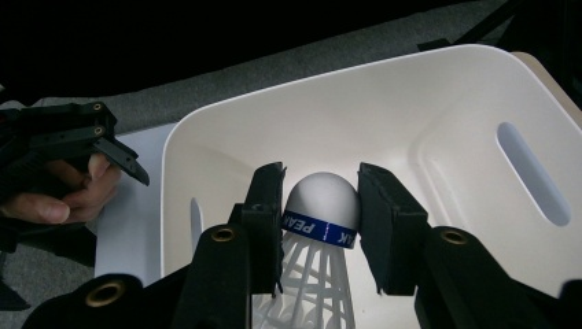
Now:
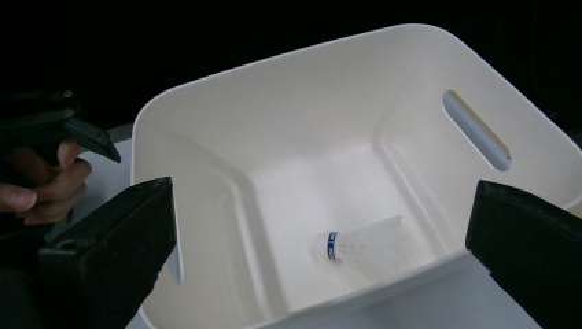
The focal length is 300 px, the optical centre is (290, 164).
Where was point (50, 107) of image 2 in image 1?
[82, 120]
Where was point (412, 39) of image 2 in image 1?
[472, 60]
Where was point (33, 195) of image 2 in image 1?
[67, 208]
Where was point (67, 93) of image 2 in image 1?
[97, 106]
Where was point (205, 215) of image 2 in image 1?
hidden
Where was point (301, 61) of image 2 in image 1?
[343, 80]
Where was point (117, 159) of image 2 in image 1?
[146, 182]
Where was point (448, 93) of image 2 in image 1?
[504, 125]
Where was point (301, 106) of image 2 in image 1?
[337, 120]
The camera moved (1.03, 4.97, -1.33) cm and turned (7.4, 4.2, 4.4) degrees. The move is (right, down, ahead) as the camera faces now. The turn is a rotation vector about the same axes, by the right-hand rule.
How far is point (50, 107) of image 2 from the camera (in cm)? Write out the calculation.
Match in image 1: (82, 120)
Lens distortion: small
Corrected for the turn = (82, 120) rotated by (-7.4, -4.2, -4.4) degrees = (48, 175)
Shift in y = 175 − 107 = 68 px
Pixels from centre = 175 − 164 = 11 px
Depth = (focal length × move down − pixels from centre × move ahead) / shift = (300 × 4.97 − 11 × (-1.33)) / 68 = (1491 − (-14.63)) / 68 = 1505.63 / 68 = 22.1 cm
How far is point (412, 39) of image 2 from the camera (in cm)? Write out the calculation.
Match in image 1: (472, 60)
Lens distortion: small
Corrected for the turn = (472, 60) rotated by (-7.4, -4.2, -4.4) degrees = (431, 93)
Shift in y = 93 − 39 = 54 px
Pixels from centre = 93 − 164 = -71 px
Depth = (focal length × move down − pixels from centre × move ahead) / shift = (300 × 4.97 − (-71) × (-1.33)) / 54 = (1491 − 94.43) / 54 = 1396.57 / 54 = 25.9 cm
